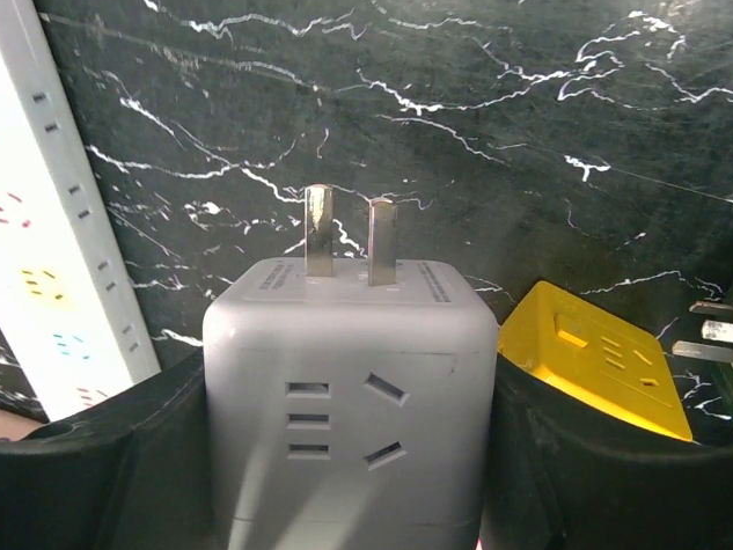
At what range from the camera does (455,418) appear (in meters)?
0.098

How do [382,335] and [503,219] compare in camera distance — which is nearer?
[382,335]

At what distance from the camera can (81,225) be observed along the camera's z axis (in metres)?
0.238

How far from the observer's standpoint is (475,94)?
0.598 feet

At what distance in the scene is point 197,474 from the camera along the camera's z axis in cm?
9.9

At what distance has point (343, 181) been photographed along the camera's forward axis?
213 mm

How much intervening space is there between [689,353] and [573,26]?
0.402 feet

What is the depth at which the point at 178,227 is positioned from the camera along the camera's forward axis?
0.250 m

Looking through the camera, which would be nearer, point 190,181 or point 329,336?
point 329,336

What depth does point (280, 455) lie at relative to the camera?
9.9cm

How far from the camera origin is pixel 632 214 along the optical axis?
0.191 m

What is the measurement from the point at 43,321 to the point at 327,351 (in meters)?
0.243

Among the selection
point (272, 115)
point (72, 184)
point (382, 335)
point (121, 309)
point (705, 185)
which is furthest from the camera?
point (121, 309)

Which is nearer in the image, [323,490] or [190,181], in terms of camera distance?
[323,490]

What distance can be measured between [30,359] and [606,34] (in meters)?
0.332

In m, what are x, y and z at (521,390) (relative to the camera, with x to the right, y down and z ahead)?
(0.030, 0.022, 0.095)

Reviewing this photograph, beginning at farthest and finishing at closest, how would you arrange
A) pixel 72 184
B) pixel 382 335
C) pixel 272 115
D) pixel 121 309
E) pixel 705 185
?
pixel 121 309 → pixel 72 184 → pixel 272 115 → pixel 705 185 → pixel 382 335

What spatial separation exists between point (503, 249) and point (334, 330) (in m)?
0.135

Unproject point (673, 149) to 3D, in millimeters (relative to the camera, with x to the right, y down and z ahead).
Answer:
(107, -44, 176)

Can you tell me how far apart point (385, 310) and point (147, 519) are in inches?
2.09

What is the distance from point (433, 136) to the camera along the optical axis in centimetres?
19.4

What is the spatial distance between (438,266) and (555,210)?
89 mm

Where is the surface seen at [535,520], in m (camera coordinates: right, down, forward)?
(0.026, 0.038, 0.078)
